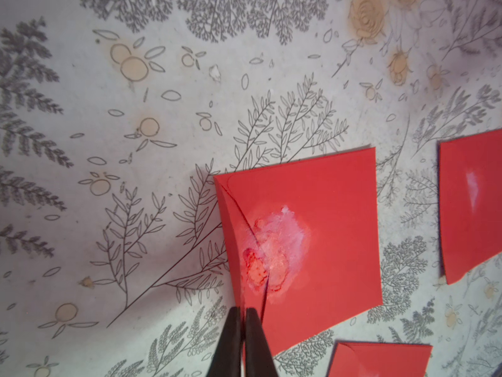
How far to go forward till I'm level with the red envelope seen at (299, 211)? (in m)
Still 0.043 m.
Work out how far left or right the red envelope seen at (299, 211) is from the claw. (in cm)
About 2.9 cm right.
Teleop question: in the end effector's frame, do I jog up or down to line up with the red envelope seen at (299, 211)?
Move the gripper up.
